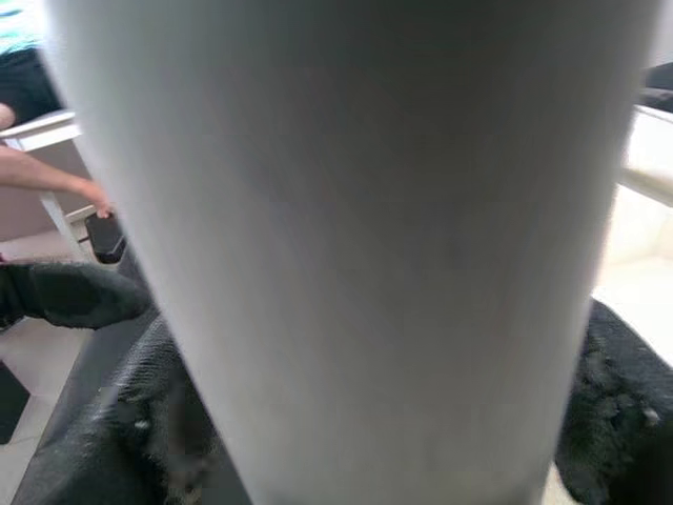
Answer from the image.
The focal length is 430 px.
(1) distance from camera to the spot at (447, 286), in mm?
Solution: Estimated at 47 mm.
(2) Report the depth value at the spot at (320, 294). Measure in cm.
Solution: 4.9 cm or so.
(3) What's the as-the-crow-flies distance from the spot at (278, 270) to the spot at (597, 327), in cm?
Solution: About 4.9 cm, straight-line.
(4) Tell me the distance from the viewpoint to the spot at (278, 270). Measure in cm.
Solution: Approximately 4.8 cm.
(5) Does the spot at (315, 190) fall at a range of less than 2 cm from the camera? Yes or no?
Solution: no
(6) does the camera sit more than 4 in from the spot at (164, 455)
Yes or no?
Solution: no
